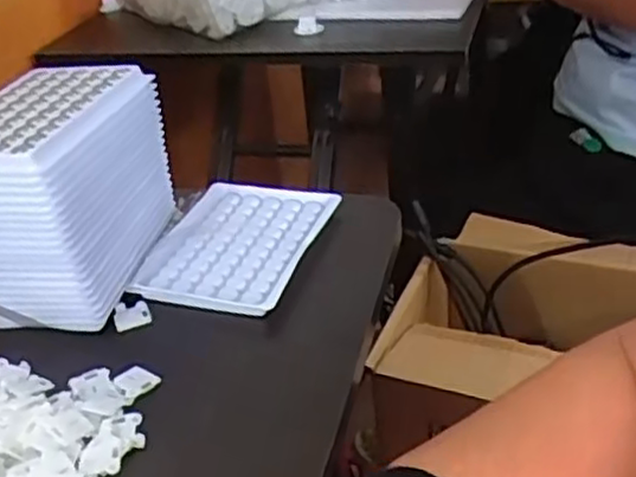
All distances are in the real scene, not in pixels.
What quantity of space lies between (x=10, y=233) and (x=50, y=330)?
6.5 centimetres

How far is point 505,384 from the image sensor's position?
618 mm

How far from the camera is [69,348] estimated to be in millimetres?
431

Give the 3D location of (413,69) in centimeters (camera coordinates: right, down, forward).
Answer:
(10.0, -17.7, 81.0)

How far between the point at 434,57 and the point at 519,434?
1.848 ft

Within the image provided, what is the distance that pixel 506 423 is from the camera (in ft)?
1.027

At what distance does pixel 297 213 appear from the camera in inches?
20.44

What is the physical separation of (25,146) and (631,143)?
700 millimetres

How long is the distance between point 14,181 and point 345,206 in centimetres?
22.5

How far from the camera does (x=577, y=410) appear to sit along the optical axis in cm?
31.2

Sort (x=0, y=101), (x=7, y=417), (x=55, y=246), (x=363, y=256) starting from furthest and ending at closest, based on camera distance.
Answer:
(x=363, y=256) > (x=0, y=101) > (x=55, y=246) > (x=7, y=417)

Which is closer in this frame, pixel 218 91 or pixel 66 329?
pixel 66 329

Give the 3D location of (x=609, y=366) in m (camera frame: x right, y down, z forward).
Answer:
(0.124, 0.055, 0.332)

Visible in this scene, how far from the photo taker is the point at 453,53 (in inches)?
31.50

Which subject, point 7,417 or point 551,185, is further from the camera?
point 551,185

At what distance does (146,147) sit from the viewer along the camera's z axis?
0.489 metres

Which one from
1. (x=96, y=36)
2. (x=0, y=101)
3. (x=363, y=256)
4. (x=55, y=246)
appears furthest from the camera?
(x=96, y=36)

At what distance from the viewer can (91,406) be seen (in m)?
0.383

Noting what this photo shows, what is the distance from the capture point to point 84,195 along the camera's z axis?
0.419 m

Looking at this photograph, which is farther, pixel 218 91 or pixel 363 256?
pixel 218 91

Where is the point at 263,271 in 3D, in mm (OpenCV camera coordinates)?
(-33, 20, 465)

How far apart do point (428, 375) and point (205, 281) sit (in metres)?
0.231

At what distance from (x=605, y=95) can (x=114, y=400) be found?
0.717m
